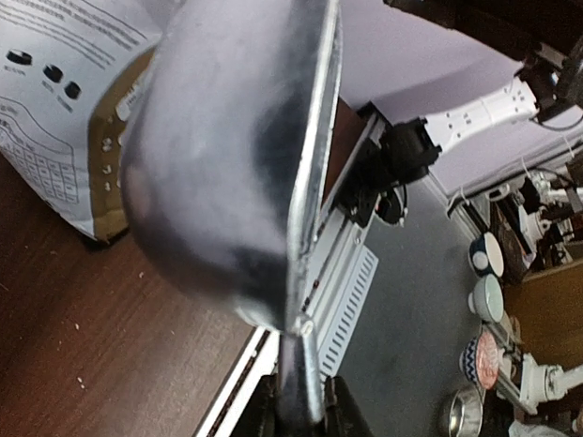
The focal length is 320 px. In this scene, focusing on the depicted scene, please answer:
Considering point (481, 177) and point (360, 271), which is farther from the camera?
point (481, 177)

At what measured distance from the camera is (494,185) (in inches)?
24.73

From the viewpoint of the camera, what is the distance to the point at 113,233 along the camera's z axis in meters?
0.271

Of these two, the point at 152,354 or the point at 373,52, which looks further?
the point at 373,52

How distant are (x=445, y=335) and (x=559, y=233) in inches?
149.71

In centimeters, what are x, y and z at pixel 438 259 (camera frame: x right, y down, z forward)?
(30.5, 8.4, 60.2)

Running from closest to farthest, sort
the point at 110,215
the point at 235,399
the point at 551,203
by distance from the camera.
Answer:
the point at 110,215 → the point at 235,399 → the point at 551,203

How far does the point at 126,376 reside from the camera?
0.247 metres

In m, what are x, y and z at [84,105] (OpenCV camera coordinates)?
(-0.110, -0.060, 0.136)

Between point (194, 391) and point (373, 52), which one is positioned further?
point (373, 52)

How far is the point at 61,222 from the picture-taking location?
26.1cm

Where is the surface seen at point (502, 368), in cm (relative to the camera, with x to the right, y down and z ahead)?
(54.7, 38.6, 62.7)

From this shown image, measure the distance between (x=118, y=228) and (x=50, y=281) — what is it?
0.090 m

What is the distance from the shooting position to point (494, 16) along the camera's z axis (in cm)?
13.0

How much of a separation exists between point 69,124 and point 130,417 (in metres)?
0.260

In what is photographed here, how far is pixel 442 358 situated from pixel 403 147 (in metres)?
0.391

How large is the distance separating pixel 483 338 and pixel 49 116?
69.6cm

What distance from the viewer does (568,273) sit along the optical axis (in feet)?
6.485

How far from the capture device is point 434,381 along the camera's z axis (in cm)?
47.1

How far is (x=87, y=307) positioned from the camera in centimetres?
25.1

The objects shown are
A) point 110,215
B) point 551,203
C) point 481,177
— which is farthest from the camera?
point 551,203

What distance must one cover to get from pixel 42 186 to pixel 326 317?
0.351 meters

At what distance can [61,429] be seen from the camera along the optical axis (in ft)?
0.625
